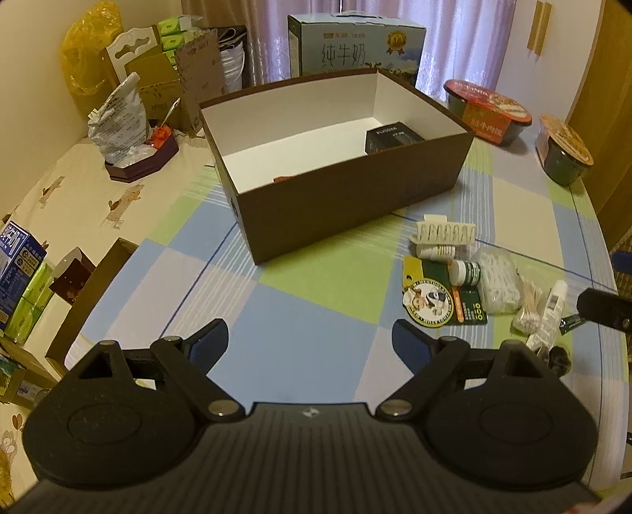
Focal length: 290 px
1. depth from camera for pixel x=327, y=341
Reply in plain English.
Pixel x=327, y=341 appears at a camera distance of 30.0 cm.
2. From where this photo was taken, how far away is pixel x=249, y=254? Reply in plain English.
The camera is separated from pixel x=249, y=254 by 36.7 cm.
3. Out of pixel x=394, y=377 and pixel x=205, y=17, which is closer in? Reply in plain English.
Of pixel x=394, y=377 and pixel x=205, y=17, the one in front from the camera's view is pixel x=394, y=377.
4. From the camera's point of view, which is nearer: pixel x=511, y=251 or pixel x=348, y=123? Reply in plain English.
Between pixel x=348, y=123 and pixel x=511, y=251, the nearer to the camera turns out to be pixel x=511, y=251.
